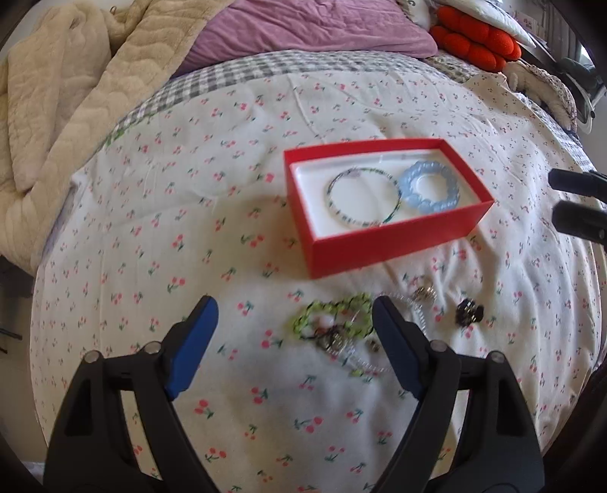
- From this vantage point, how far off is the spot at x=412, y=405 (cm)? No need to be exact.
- 12 cm
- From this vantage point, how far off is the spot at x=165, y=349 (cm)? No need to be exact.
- 7 cm
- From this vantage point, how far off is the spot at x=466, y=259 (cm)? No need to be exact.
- 18 cm
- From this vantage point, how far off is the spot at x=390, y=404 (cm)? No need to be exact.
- 13 cm
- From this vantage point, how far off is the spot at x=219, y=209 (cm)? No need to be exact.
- 22 cm
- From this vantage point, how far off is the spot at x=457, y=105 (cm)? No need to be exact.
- 32 cm
